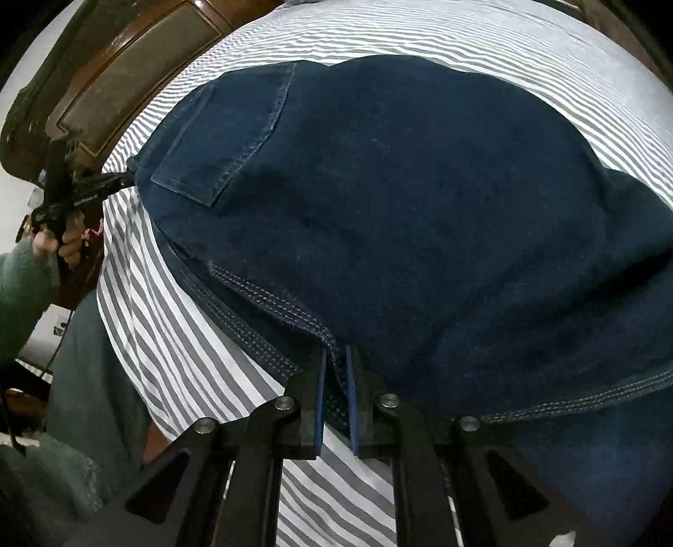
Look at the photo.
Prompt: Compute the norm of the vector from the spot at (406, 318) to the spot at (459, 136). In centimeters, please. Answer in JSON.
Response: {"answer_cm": 12.1}

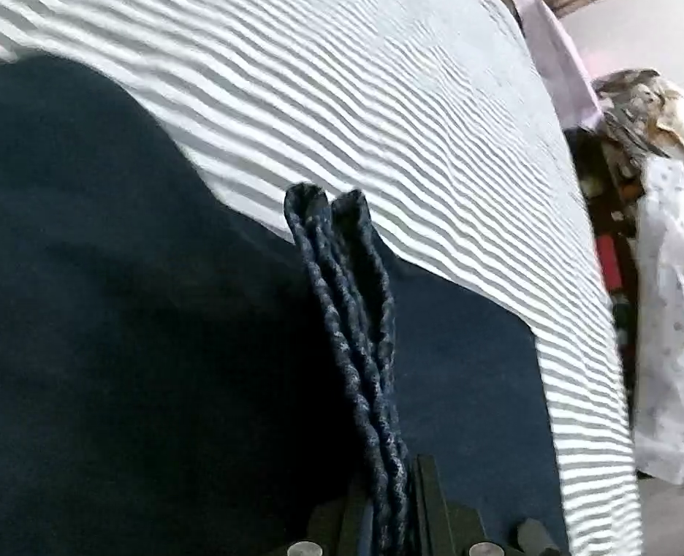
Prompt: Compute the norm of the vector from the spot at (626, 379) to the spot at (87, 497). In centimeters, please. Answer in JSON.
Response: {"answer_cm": 176.2}

